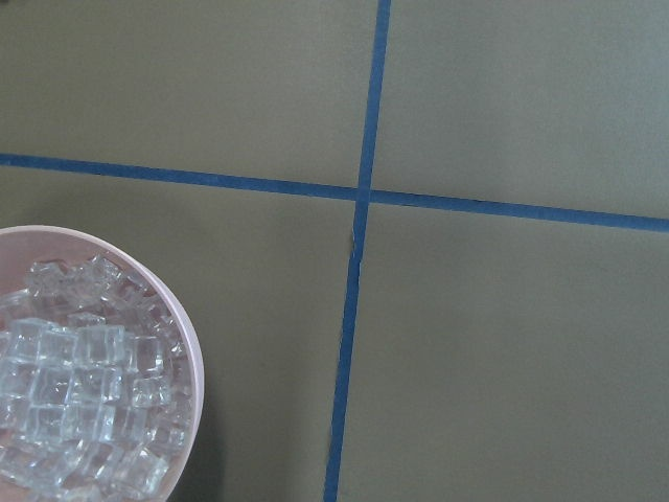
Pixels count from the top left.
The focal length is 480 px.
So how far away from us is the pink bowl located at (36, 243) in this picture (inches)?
12.1 inches
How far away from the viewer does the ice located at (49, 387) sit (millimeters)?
317 millimeters
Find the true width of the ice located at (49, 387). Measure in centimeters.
2.2 centimeters
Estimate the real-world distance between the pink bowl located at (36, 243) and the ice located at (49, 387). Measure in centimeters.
9.5 centimeters
